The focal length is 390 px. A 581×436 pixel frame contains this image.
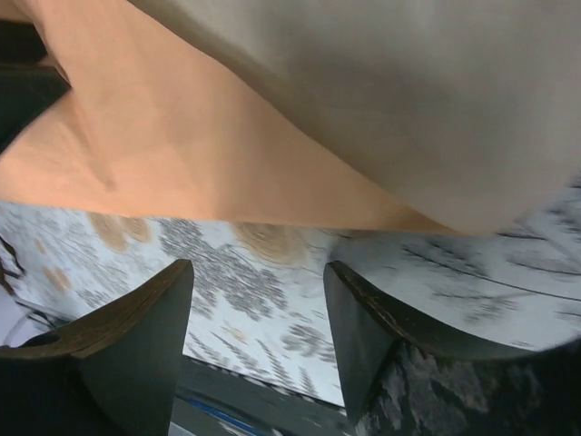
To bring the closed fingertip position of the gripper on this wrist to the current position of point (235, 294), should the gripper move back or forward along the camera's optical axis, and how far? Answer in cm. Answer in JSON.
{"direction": "forward", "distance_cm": 5.6}

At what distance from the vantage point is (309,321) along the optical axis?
18.0 centimetres

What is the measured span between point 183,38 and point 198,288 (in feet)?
0.458

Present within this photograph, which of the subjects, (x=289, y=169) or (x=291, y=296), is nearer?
(x=289, y=169)

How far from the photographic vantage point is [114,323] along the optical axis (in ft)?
0.273

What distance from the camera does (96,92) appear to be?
164mm

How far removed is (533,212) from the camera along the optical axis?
104mm

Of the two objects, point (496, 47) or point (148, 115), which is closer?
point (496, 47)

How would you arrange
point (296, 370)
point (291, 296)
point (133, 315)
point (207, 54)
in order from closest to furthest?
point (133, 315) → point (207, 54) → point (291, 296) → point (296, 370)

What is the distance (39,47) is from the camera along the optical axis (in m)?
0.178

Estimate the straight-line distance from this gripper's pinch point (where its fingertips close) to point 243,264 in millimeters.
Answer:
40

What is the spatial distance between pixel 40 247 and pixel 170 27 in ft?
1.093

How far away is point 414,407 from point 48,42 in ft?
0.655

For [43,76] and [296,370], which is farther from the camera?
[296,370]

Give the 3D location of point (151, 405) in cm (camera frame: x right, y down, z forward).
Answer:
(-3.4, 4.6, 9.3)

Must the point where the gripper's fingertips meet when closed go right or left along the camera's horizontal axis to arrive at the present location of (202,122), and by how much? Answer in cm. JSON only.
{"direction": "left", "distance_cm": 2.1}

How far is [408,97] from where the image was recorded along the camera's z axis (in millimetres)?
106

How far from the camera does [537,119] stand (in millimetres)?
93

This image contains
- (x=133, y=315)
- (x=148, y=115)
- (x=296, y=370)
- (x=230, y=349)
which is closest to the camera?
(x=133, y=315)

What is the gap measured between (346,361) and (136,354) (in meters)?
0.064

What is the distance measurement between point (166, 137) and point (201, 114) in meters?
0.023

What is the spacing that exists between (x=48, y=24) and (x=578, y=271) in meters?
0.212

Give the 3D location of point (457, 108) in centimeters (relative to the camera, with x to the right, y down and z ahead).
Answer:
(4.1, -2.7, 10.1)

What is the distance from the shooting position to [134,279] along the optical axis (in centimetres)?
27.3

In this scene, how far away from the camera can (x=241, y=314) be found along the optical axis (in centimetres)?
21.2

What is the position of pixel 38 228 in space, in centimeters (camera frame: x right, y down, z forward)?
(-23.5, 1.0, 34.7)

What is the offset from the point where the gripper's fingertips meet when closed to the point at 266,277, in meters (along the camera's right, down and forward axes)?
(0.000, 0.008, 0.033)
